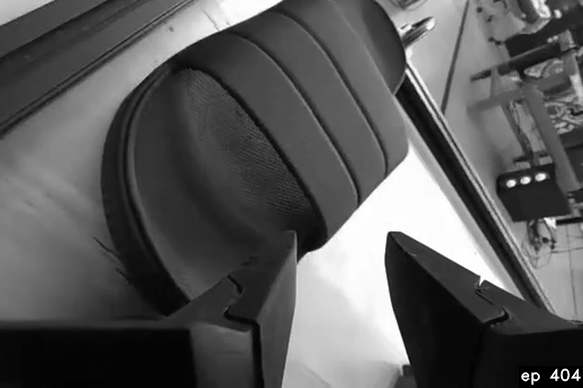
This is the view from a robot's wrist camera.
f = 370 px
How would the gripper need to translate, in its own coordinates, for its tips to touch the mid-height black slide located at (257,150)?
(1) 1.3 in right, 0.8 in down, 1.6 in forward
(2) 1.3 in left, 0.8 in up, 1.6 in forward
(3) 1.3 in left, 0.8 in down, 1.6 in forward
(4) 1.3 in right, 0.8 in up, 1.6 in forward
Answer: 2
